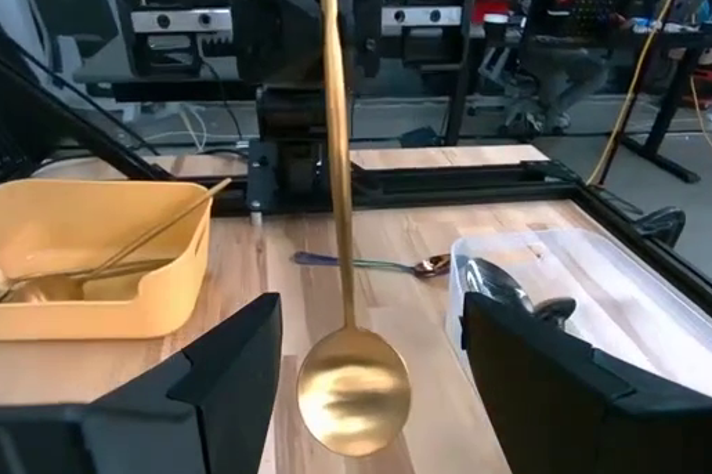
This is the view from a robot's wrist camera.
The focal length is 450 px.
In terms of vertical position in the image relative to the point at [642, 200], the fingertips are further down.
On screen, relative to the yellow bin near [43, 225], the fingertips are lower.
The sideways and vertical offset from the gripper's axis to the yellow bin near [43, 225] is 29.7 cm left and 9.2 cm down.
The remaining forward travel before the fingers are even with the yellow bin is 31.2 cm.
